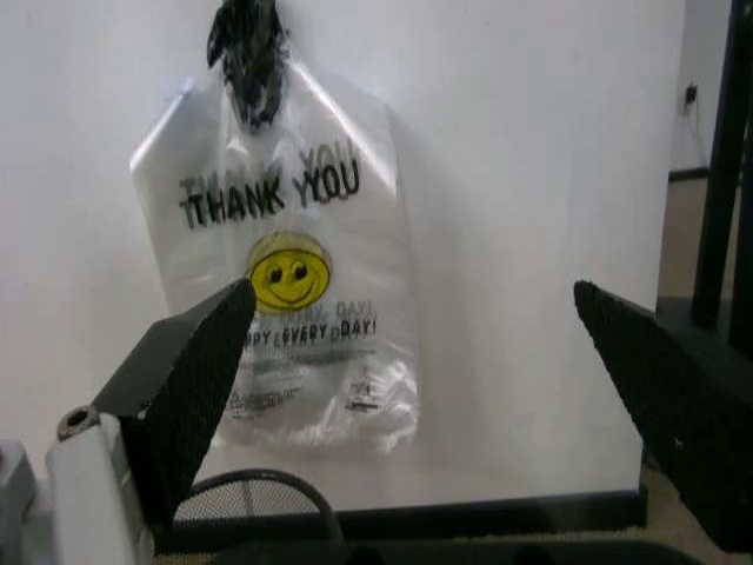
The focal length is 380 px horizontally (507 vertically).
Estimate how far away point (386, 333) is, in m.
0.467
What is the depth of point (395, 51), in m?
0.456
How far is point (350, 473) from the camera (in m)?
0.603
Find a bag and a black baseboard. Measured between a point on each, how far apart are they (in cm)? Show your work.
Bag: pixel (265, 175), depth: about 46.1 cm
Black baseboard: pixel (602, 511), depth: about 59.7 cm
Difference across the image: about 61.6 cm
Depth difference = 59.7 - 46.1 = 13.6 cm
Total distance = sqrt(difference across the image^2 + depth difference^2) = sqrt(61.6^2 + 13.6^2) = 63.1 cm
